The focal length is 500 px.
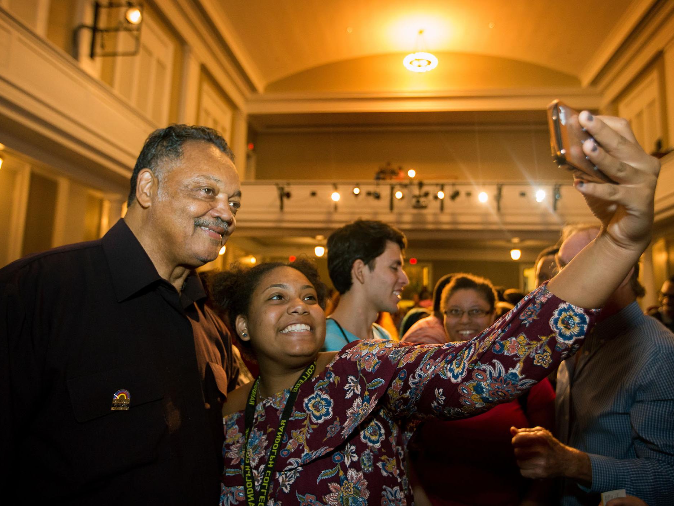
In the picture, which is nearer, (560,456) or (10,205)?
(560,456)

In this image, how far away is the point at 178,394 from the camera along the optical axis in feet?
4.12

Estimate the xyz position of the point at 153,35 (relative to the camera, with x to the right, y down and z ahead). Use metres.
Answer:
(-3.17, -3.74, 8.52)

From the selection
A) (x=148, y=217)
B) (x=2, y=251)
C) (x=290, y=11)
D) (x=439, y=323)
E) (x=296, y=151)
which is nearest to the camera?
(x=148, y=217)

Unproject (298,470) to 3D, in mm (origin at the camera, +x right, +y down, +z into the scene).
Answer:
(-104, 579, 1327)

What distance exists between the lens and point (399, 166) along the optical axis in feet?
46.6

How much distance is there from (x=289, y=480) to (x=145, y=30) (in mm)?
8685

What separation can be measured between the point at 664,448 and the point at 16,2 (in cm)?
652

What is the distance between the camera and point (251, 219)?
10650 mm

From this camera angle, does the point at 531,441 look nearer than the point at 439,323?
Yes

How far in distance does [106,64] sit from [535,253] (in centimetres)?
1212

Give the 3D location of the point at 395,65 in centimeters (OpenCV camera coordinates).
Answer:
(158, -507, 1352)

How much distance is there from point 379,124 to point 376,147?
24.8 inches

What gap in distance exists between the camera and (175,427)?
122cm

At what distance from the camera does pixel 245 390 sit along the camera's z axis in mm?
1715

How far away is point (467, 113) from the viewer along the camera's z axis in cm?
1347

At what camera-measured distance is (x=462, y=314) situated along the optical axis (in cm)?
280

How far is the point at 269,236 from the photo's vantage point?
12841 millimetres

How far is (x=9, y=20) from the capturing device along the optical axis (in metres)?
4.80

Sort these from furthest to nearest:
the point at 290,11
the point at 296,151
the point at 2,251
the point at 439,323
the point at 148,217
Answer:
the point at 296,151 > the point at 290,11 > the point at 2,251 > the point at 439,323 > the point at 148,217

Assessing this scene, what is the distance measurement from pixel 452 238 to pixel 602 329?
9.50 meters

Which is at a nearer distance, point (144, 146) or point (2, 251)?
point (144, 146)

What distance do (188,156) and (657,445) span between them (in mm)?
1603
